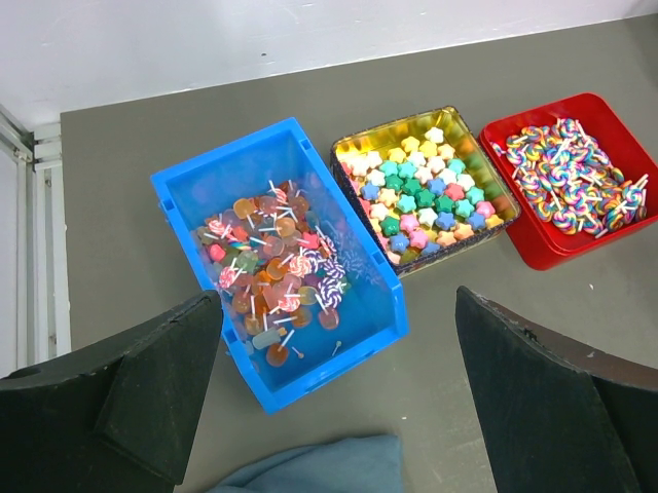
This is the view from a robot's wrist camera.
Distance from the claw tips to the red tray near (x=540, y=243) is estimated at 37.8 centimetres.
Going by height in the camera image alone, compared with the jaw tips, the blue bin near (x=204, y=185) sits higher.
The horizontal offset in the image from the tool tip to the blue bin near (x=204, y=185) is 13.5 centimetres left.
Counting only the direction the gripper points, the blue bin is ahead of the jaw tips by 22.6 centimetres.
